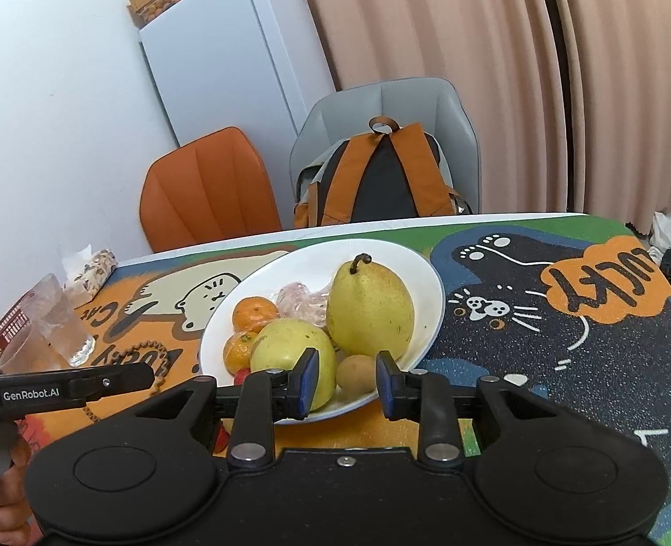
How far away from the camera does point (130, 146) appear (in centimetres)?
93.0

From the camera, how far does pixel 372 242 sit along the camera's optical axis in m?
0.322

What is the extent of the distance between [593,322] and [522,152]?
1.331 metres

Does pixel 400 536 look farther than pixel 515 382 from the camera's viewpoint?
No

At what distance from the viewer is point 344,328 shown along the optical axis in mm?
203

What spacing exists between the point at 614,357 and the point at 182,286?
1.723ft

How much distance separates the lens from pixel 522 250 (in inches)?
12.07

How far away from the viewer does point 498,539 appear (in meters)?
0.032

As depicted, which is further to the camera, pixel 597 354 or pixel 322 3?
pixel 322 3

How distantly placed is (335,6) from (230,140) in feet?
2.529

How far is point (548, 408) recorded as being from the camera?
2.63 inches

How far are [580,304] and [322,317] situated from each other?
0.728 feet

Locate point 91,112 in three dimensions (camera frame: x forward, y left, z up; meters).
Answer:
(0.759, 0.801, 0.524)

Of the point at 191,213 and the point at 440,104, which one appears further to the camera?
the point at 191,213

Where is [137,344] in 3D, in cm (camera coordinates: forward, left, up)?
(36.9, 25.9, -9.3)

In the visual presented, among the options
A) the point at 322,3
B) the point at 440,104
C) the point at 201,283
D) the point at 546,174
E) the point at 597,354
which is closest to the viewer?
the point at 597,354

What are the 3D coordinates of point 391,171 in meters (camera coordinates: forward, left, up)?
(0.642, -0.113, 0.206)

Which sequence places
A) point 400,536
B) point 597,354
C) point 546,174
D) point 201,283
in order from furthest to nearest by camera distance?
point 546,174, point 201,283, point 597,354, point 400,536

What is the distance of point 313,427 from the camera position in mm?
217

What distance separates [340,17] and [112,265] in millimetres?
1269

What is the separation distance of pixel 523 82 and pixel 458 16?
38.2 centimetres

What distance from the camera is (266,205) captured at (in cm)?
101.0

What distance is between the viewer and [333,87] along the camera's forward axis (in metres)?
1.270
